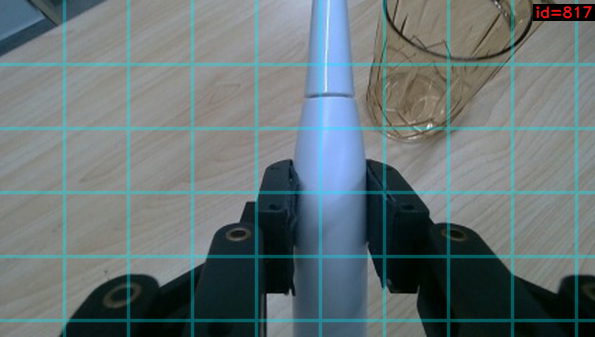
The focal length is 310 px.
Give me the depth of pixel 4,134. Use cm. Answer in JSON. {"answer_cm": 27.5}
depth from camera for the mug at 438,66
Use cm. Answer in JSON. {"answer_cm": 15.2}
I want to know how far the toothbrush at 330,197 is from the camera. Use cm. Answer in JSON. {"answer_cm": 9.1}
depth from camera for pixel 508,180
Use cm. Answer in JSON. {"answer_cm": 22.7}
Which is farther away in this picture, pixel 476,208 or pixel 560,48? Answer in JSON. {"answer": "pixel 560,48"}
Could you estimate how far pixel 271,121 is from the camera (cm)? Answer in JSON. {"answer_cm": 26.0}
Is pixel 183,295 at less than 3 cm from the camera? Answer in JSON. {"answer": false}
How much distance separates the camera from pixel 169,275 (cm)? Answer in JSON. {"answer_cm": 22.1}
